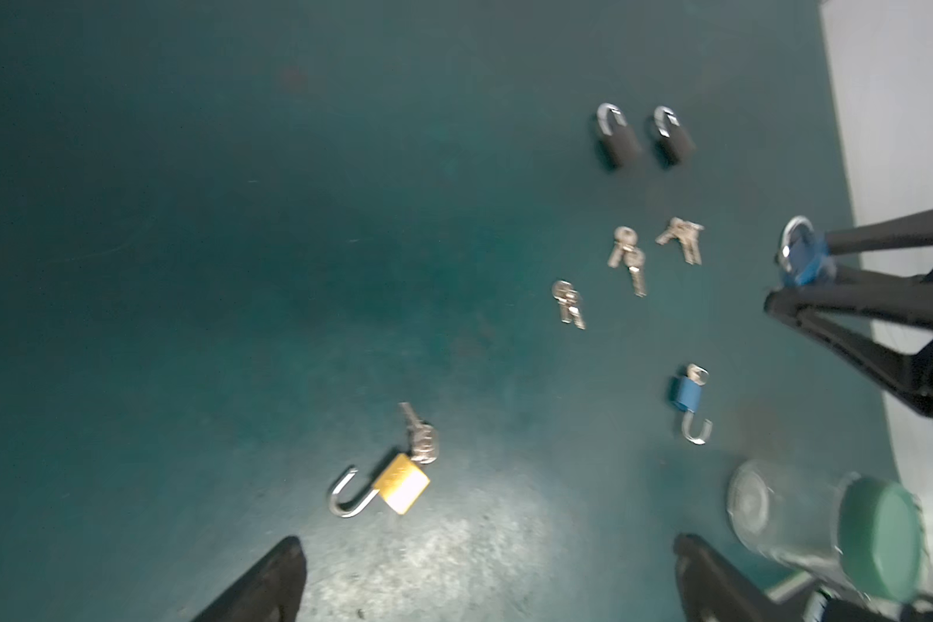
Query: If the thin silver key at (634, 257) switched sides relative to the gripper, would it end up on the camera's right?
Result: No.
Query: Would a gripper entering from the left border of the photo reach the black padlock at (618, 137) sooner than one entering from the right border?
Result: No.
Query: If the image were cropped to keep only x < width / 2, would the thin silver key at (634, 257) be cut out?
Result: Yes.
